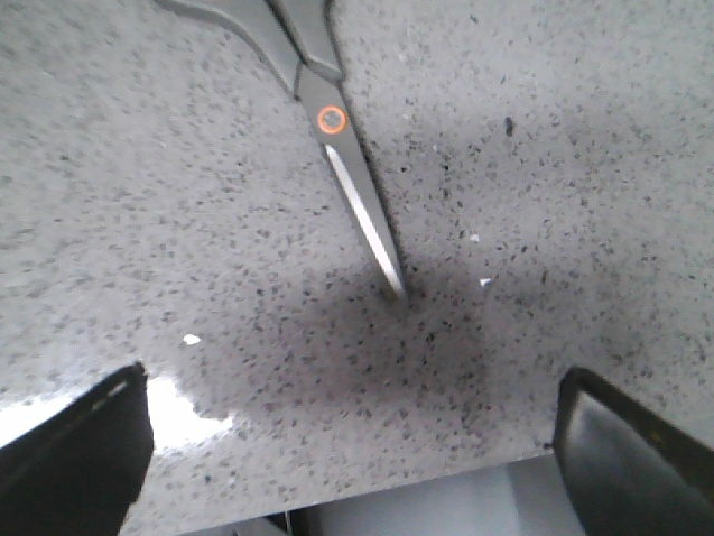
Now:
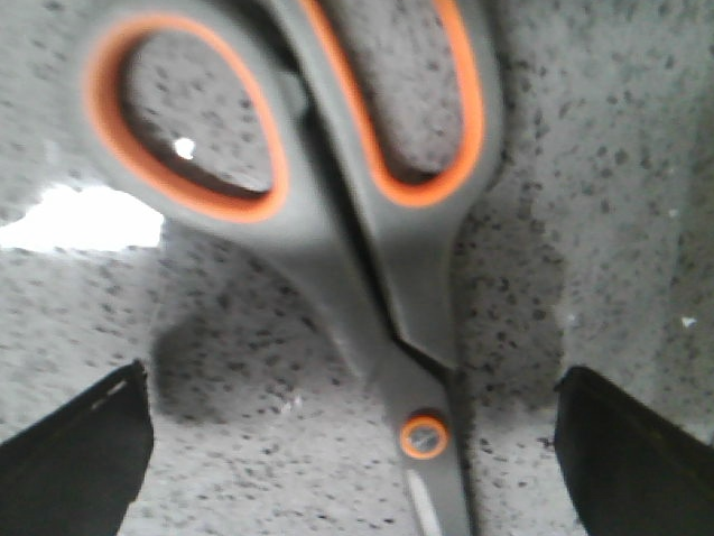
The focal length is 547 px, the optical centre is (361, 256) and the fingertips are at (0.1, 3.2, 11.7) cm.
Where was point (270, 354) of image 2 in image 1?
[235, 96]
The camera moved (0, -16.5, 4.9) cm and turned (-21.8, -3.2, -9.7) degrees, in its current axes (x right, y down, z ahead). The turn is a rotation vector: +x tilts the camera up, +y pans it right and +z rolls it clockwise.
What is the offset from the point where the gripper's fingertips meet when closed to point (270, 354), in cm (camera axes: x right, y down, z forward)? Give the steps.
Same point in image 1: (235, 96)
Lens distortion: small
Corrected for the turn = (235, 96) rotated by (21.8, 3.2, 9.7) degrees = (297, -191)
Shift in y = -191 - 354 = -545 px
Pixels from centre = -191 - 256 = -447 px
Depth = (focal length * move down - pixels from centre * move ahead) / shift = (547 * (-16.5) - (-447) * 4.9) / (-545) = (-9025.5 - (-2190.3)) / (-545) = -6835.2 / (-545) = 12.5 cm
Right of the camera = (x - centre x) * depth / focal length = (270 - 361) * 12.5 / 547 = -2.1 cm
Down from the camera = (y - centre y) * depth / focal length = (354 - 256) * 12.5 / 547 = 2.2 cm
From the fingertips = (right, down, depth) - fingertips = (-2.1, 2.2, 12.5) - (0.1, 3.2, 11.7) = (-2.2, -1.0, 0.8) cm
Between the fingers? maybe
